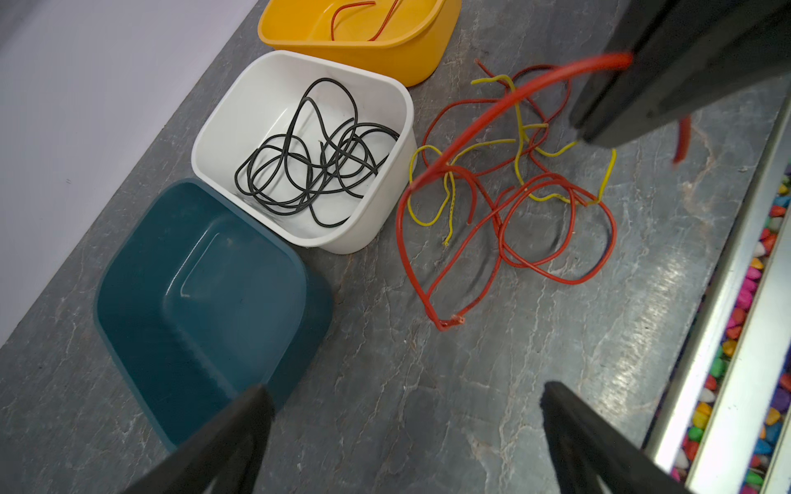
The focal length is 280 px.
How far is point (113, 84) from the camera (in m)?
0.434
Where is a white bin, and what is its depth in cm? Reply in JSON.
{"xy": [253, 112], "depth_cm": 35.1}
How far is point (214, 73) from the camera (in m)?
0.478
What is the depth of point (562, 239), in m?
0.229
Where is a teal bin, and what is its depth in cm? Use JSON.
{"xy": [215, 307], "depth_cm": 31.3}
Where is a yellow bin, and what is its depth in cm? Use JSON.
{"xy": [405, 54], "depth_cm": 28.0}
